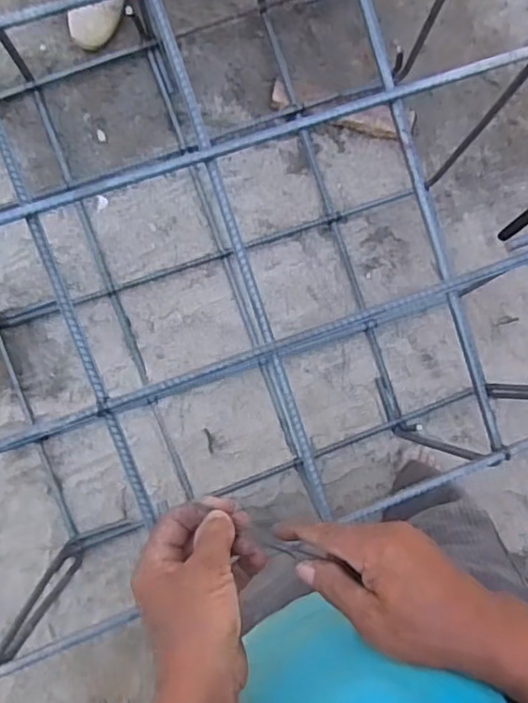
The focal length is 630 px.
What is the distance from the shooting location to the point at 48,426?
2.373 ft

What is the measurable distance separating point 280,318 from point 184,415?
26.0 centimetres

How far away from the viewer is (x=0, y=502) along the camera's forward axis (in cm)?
114.5

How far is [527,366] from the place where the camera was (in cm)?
123.1

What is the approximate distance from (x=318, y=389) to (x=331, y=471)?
16.1 centimetres

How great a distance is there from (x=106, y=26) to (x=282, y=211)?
43.8cm

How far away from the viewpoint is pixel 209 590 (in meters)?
0.36

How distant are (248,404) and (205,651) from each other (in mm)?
848

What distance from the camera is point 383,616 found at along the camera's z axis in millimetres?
365

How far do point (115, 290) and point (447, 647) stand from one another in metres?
0.96

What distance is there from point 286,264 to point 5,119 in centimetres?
56.1

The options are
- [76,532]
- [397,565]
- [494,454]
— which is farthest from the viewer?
[76,532]

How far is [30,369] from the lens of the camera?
117.6 centimetres

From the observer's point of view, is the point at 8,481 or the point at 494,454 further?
the point at 8,481

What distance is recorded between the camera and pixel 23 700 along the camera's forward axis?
3.514 feet

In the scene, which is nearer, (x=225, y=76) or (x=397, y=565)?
(x=397, y=565)

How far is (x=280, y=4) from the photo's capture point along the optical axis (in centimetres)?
121.9

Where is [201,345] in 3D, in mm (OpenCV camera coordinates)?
(-119, -6, 1205)

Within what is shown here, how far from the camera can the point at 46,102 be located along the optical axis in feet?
3.83

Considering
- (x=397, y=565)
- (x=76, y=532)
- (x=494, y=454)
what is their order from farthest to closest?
(x=76, y=532) > (x=494, y=454) > (x=397, y=565)

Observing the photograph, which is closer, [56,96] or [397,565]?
[397,565]

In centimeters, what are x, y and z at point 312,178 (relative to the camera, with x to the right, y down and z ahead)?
(9.3, -32.3, 121.4)

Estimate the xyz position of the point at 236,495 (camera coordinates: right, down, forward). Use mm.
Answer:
(-51, 271, 1152)
